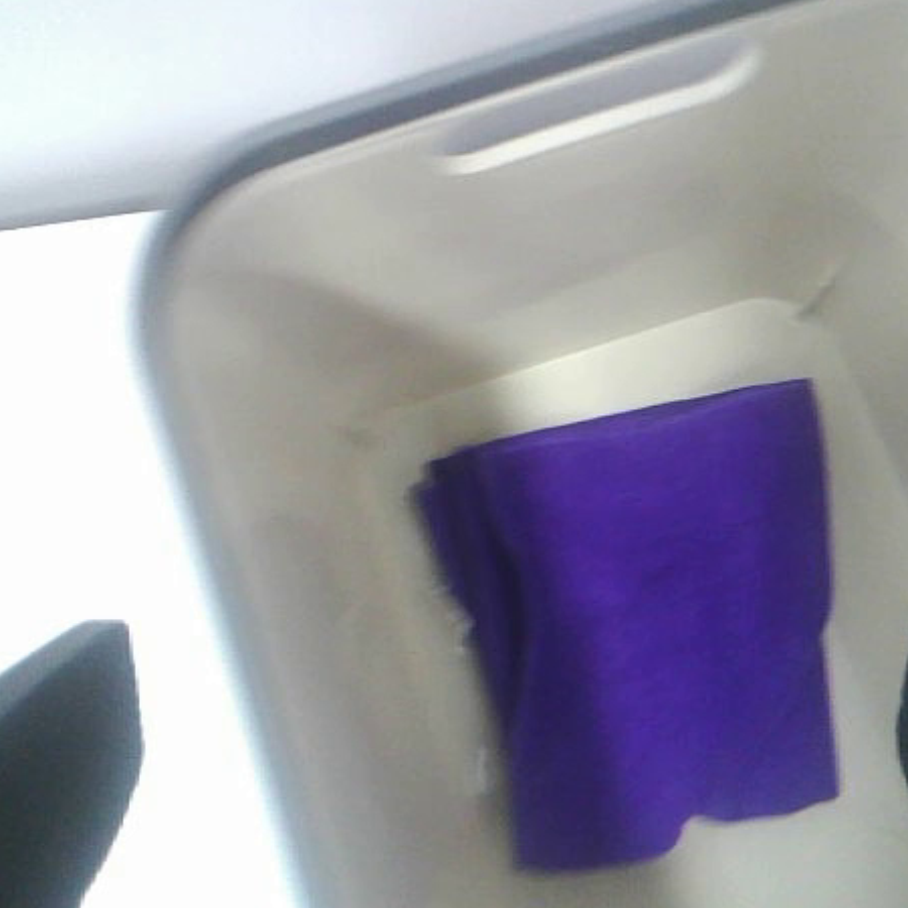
Should the end effector go left or right so it's aligned with the folded purple towel at <654, 620>?
Answer: right
